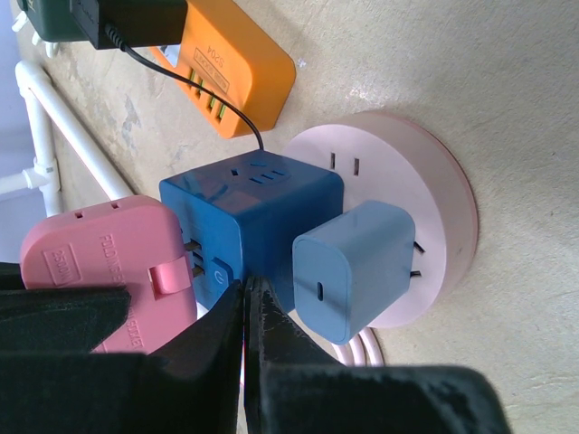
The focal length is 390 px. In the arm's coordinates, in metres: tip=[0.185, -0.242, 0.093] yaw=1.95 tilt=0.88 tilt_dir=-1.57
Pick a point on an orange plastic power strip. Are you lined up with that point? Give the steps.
Orange plastic power strip: at (232, 59)
Spot straight below the gripper: (280, 268)
Gap right in the image ≈ -0.081 m
Gap up in the image ≈ 0.065 m
Image right, in the arm's axes = (cos(yaw), sin(yaw)) = (cos(1.95), sin(1.95)) = (-0.370, 0.929)
Image up, in the arm's axes = (-sin(yaw), cos(yaw)) = (-0.929, -0.370)
Move = gap right × image right + gap up × image up = -0.081 × (-0.370, 0.929) + 0.065 × (-0.929, -0.370) = (-0.030, -0.099) m
New position = tip + move = (0.185, -0.242) + (-0.030, -0.099) = (0.155, -0.341) m
Length of the move = √((-0.030)² + (-0.099)²) = 0.103 m
Lined up (within 0.02 m)? 0.103 ≥ 0.02, so no
